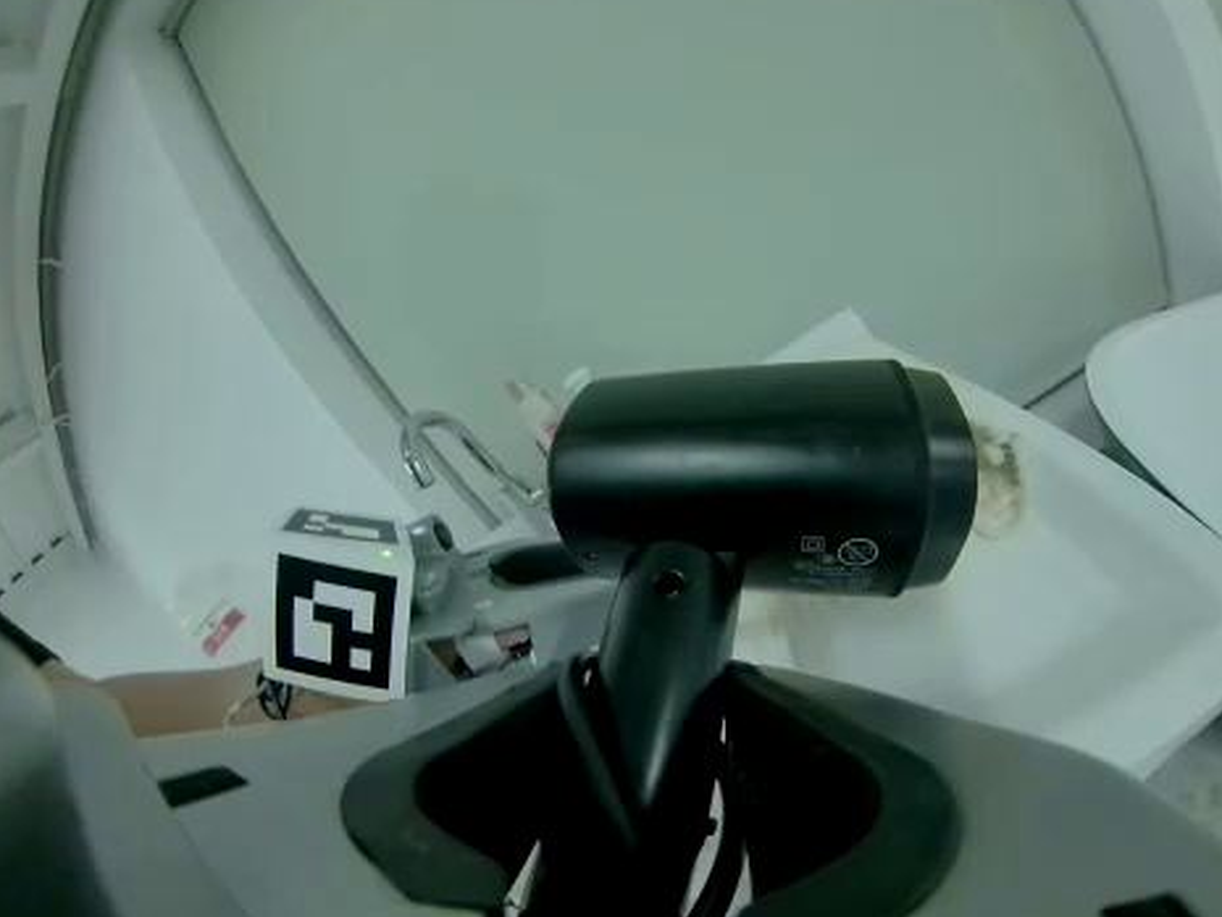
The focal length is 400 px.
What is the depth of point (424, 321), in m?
0.66
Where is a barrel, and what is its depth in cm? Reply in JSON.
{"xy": [760, 474], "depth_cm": 10.2}
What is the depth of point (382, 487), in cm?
66.2
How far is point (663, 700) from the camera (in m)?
0.09
